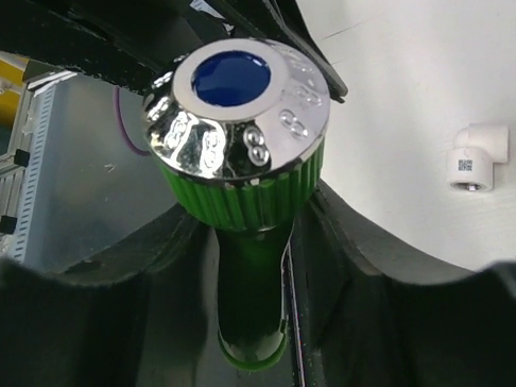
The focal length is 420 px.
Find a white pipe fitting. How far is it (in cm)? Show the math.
Position in the image: (481, 145)
Opposite edges: (447, 157), (508, 157)
Size in the image = 508 - 447 = 61 px
Physical size ~ 4.8 cm
Distance from the camera = focal length * physical size / size in the image = 420 * 4.8 / 61 = 33.0 cm
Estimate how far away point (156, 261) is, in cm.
7.5
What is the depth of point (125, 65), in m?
0.140
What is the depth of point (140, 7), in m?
0.155
